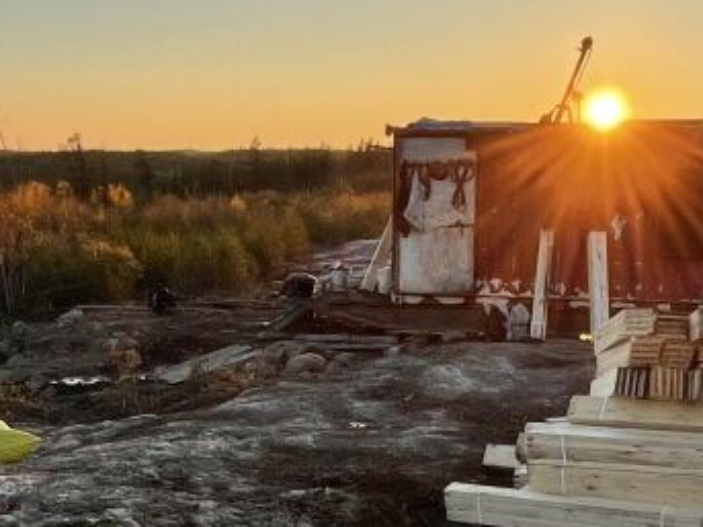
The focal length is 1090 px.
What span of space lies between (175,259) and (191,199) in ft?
24.3

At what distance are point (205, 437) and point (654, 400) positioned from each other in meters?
2.60

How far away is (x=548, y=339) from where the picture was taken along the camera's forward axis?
36.5 feet

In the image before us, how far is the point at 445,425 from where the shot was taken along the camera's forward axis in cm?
731

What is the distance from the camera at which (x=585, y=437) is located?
521 centimetres

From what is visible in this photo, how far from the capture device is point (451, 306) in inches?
454

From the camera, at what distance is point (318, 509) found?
207 inches

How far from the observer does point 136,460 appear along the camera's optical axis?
586 centimetres

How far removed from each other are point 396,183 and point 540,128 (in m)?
1.53

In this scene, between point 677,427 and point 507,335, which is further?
point 507,335

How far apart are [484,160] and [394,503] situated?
6419 millimetres

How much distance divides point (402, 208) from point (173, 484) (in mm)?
6400

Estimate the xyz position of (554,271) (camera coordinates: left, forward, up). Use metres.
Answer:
(-2.05, 11.35, -0.08)

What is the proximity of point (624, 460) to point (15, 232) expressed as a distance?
435 inches

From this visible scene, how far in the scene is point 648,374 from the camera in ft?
18.0

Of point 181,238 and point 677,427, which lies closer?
point 677,427

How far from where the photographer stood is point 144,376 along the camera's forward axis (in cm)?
1002

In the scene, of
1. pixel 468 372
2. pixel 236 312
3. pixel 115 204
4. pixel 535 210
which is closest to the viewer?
pixel 468 372

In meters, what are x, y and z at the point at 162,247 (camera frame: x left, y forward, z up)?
(2.84, 16.28, 0.25)

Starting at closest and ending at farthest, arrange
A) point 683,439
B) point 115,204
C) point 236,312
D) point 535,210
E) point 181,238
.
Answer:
1. point 683,439
2. point 535,210
3. point 236,312
4. point 181,238
5. point 115,204

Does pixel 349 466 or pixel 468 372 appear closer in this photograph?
pixel 349 466

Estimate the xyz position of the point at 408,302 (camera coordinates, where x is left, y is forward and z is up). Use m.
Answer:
(-0.60, 11.61, -0.41)

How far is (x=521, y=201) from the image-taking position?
11269 mm
